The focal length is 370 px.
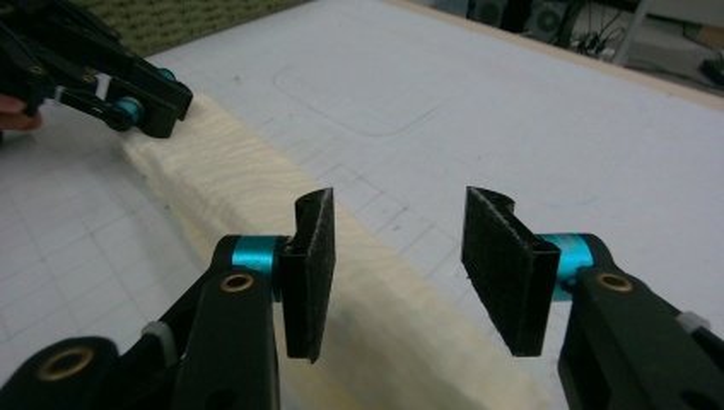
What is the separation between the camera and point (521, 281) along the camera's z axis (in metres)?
0.07

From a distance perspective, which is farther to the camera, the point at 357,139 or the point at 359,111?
the point at 359,111

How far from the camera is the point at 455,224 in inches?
8.51

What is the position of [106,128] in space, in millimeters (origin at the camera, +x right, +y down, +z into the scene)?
(-197, -58, 285)

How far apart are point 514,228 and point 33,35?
0.28 meters

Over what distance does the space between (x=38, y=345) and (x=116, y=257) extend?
51 mm

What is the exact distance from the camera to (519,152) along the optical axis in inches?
10.31

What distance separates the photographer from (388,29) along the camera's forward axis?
0.42 metres

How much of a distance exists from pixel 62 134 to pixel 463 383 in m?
0.33

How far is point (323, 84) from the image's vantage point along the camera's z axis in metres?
0.33

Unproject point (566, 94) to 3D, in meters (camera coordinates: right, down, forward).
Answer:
(0.175, -0.094, 0.316)

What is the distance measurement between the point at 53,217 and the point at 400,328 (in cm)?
21.7

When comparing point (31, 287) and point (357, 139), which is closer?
point (31, 287)

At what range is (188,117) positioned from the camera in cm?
26.2

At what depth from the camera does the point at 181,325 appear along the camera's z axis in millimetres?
67

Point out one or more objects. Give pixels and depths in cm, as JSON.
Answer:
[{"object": "towel", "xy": [258, 192], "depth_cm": 21.1}]

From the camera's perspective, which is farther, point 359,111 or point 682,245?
point 359,111

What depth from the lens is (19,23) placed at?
8.29 inches
